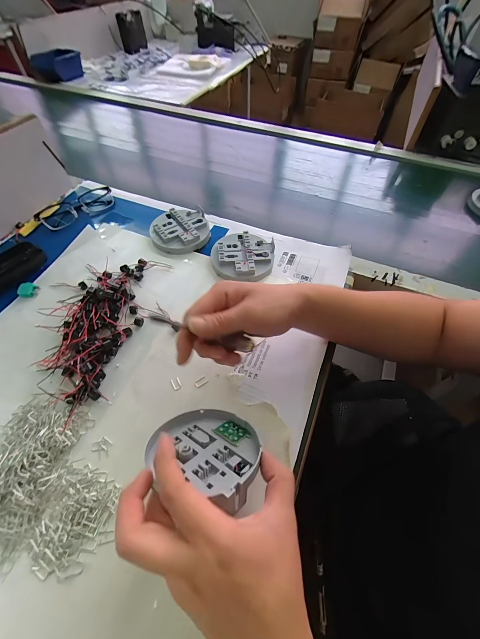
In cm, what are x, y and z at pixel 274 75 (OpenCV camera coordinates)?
(22.4, -160.6, 179.2)

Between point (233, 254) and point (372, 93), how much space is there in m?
2.386

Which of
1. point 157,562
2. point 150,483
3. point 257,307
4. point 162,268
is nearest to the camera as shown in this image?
point 157,562

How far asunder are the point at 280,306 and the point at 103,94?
1078mm

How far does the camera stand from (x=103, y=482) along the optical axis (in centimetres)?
27.8

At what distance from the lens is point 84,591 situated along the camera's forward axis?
23.5 centimetres

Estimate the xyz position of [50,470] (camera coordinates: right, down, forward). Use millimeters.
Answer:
(-193, 154, 278)

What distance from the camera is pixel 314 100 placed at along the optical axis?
1.879 metres

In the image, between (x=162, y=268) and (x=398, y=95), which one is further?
(x=398, y=95)

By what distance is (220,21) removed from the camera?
3.476 ft

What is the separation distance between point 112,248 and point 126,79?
2.909 ft

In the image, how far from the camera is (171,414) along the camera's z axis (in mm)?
317

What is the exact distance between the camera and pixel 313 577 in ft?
1.187

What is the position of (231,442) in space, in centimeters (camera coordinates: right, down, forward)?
(-0.8, 12.1, 26.8)

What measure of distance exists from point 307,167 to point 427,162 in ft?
0.989

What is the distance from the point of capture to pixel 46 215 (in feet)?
1.617

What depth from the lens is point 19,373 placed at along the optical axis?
13.44 inches

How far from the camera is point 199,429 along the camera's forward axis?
0.286 meters

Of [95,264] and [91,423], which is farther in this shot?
[95,264]

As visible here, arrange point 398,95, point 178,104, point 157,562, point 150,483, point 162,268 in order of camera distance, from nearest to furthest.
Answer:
point 157,562 → point 150,483 → point 162,268 → point 178,104 → point 398,95

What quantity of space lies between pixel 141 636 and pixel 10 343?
34.5 cm

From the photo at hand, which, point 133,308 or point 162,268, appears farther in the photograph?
point 162,268

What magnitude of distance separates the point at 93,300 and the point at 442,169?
0.824m
